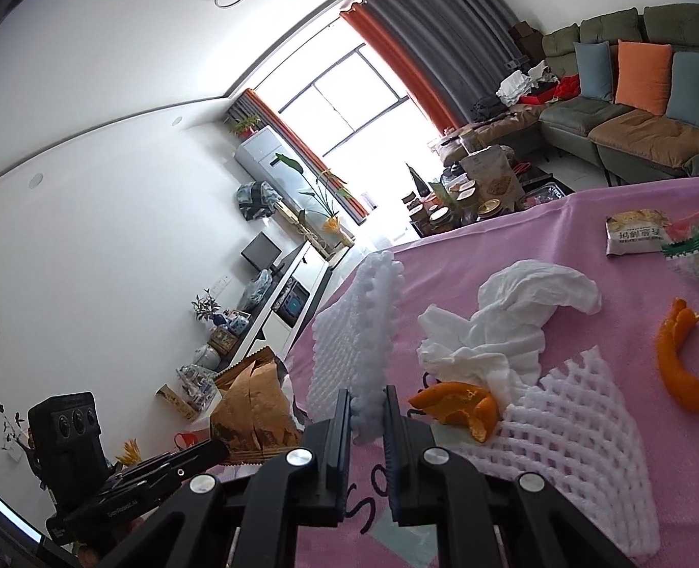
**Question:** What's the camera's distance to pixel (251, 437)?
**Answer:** about 196 millimetres

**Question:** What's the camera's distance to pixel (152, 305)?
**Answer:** about 1898 millimetres

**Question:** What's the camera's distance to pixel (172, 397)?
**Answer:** about 1614 millimetres

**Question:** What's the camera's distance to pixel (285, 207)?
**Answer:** about 3278 millimetres

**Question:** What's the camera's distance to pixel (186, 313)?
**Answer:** about 2093 millimetres

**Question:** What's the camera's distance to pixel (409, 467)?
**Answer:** about 66 millimetres

